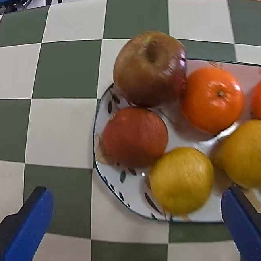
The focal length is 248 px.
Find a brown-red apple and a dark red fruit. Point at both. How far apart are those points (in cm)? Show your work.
Brown-red apple: pixel (149, 68), depth ≈ 19.1 cm
Dark red fruit: pixel (135, 136), depth ≈ 20.1 cm
Offset across the image ≈ 5.5 cm
Depth offset = 20.1 - 19.1 = 1.0 cm
Straight-line distance = sqrt(offset across the image^2 + depth offset^2) = sqrt(5.5^2 + 1.0^2) = 5.6 cm
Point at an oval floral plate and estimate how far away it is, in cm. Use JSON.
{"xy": [118, 190], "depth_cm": 22.0}
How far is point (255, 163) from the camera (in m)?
0.186
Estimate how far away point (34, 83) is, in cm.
27.9
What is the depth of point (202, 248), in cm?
22.8
